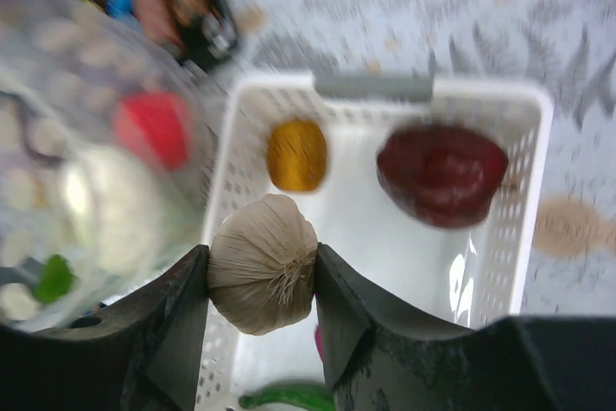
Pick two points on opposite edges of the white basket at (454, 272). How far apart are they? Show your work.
True size ≈ 20.8 cm
Edges: (219, 156), (535, 211)
Apparent size = √((535 - 219)² + (211 - 156)²) = 321 px
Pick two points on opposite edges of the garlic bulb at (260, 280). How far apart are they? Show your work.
True size ≈ 5.4 cm
Edges: (256, 335), (268, 194)
Apparent size = √((268 - 256)² + (335 - 194)²) = 142 px
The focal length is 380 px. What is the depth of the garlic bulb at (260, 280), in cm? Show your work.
Depth = focal length × true size / apparent size = 380 × 5.4 / 142 = 14.5 cm
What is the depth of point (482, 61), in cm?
30.0
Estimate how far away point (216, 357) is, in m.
0.34
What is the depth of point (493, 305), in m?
0.24
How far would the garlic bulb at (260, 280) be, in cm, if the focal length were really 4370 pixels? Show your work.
Depth = focal length × true size / apparent size = 4370 × 5.4 / 142 = 166.2 cm
